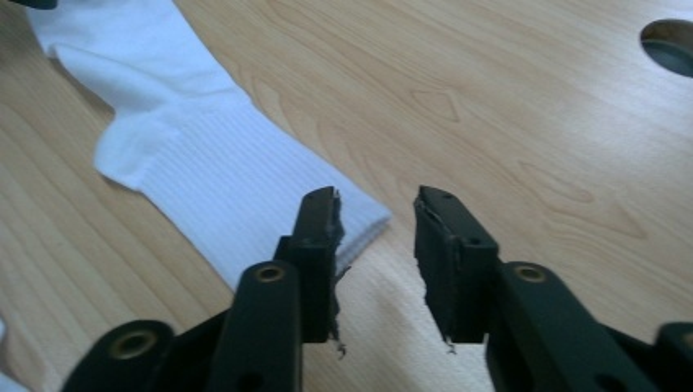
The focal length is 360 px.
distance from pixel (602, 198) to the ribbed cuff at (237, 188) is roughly 6.9 inches
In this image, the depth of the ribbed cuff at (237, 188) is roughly 6.9 inches.
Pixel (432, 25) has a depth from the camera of 8.7 inches.
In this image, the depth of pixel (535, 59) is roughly 8.1 inches.
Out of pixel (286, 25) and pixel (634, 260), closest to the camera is pixel (634, 260).
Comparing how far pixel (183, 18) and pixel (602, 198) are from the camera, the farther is pixel (183, 18).
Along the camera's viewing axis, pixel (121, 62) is 8.1 inches out.
